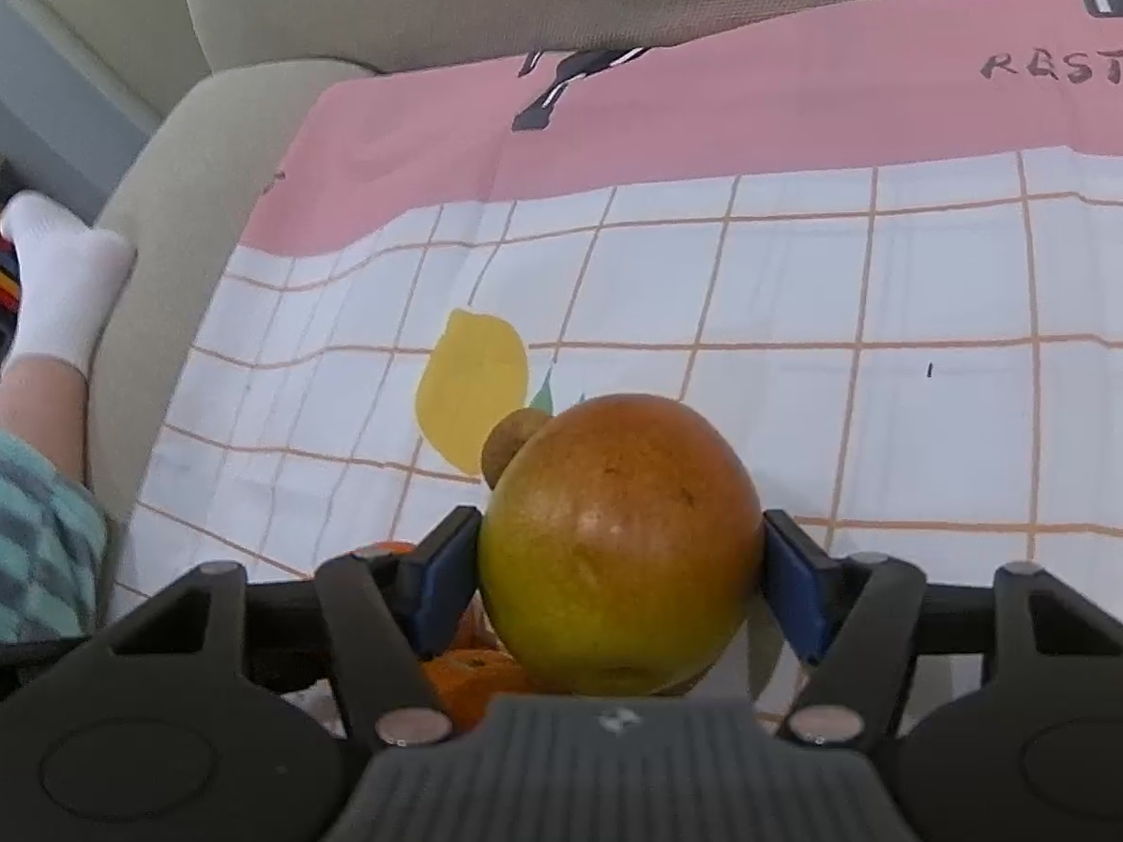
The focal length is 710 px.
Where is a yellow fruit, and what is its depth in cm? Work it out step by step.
Location: (473, 379)
Opposite edges: (440, 453), (504, 321)
Size in pixels = sqrt((504 - 440)^2 + (453 - 321)^2) = 147 px
True size ≈ 5.2 cm
Distance from the camera = focal length * true size / size in pixels = 710 * 5.2 / 147 = 25.1 cm
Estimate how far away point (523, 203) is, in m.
0.282
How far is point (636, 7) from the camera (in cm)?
33.5
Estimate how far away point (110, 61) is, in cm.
139.0
